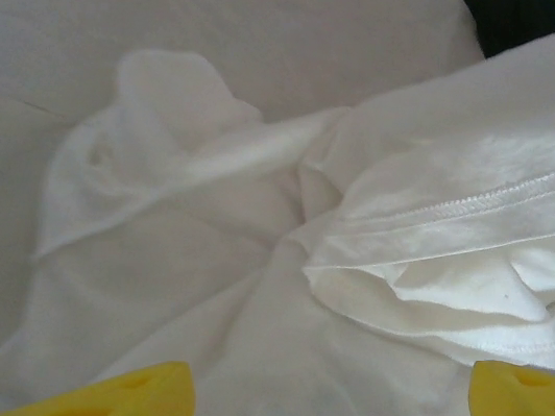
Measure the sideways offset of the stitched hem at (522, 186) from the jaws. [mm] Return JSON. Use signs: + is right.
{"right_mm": 69}
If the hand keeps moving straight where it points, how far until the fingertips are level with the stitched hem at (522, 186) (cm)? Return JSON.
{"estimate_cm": 7.0}
